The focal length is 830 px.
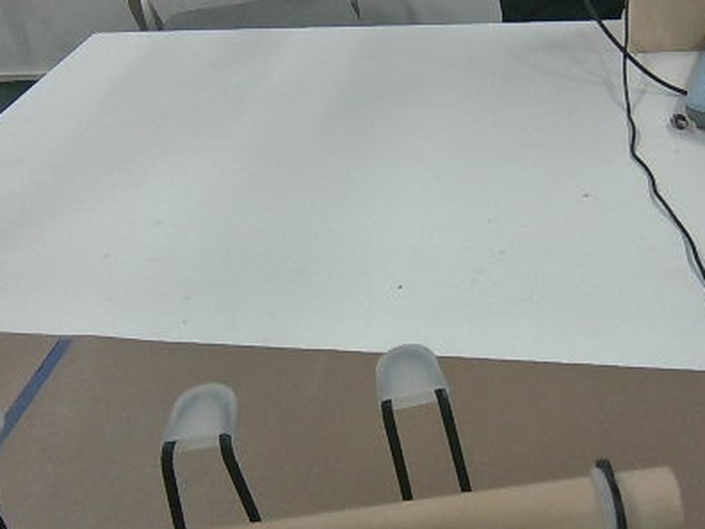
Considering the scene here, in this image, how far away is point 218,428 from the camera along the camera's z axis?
24.3 cm

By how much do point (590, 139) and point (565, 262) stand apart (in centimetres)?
19.9

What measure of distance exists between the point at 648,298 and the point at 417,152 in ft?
1.018

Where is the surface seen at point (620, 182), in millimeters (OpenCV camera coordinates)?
(248, -76, 750)

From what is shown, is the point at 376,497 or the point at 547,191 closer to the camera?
the point at 376,497

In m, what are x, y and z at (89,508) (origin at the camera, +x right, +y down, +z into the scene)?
(-0.130, 0.122, 0.425)

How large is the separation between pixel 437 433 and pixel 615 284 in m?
0.282

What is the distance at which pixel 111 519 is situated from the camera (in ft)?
1.371

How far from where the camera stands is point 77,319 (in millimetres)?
713

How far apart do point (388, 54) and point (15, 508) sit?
751mm

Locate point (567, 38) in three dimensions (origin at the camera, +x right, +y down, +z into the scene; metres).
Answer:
(0.264, -0.279, 1.006)

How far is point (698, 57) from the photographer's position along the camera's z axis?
91.1 centimetres

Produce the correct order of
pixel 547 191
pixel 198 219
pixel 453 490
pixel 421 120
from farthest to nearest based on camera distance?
pixel 421 120 > pixel 198 219 > pixel 547 191 > pixel 453 490

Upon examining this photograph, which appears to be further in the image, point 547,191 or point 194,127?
point 194,127

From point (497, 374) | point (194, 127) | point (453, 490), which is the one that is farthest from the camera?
point (194, 127)

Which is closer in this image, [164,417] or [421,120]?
[164,417]

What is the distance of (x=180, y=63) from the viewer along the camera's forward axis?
110.6cm

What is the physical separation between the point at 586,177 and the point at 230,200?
344 mm

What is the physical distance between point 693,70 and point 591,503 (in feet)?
2.721

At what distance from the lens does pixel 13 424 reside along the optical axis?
18.96 inches

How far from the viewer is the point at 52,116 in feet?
3.386

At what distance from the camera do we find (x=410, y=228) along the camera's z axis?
742mm

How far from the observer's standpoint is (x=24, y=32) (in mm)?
2711
